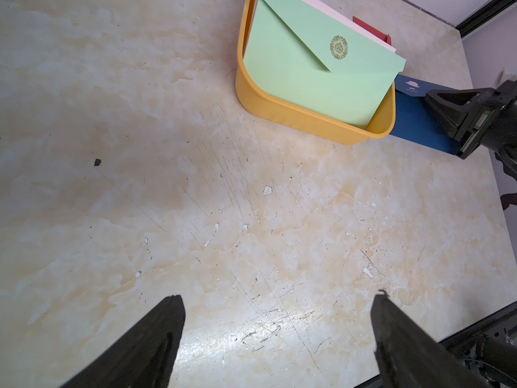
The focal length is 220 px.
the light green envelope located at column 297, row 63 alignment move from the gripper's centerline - 0.032 m right, 0.093 m up.
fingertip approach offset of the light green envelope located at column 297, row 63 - 0.257 m.
